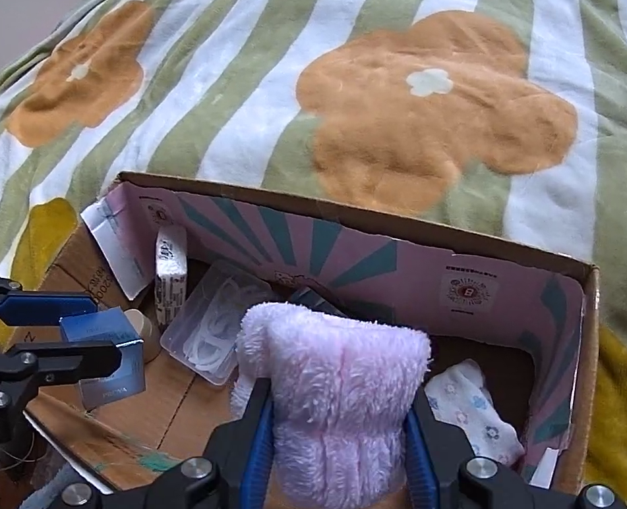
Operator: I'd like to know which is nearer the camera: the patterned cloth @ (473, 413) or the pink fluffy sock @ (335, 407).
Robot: The pink fluffy sock.
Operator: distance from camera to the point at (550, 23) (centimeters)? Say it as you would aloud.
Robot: Thirty-six centimetres.
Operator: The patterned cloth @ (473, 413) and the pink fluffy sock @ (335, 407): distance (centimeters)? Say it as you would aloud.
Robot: Eleven centimetres.
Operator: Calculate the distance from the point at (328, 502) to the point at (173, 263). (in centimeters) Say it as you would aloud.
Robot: Twenty centimetres.
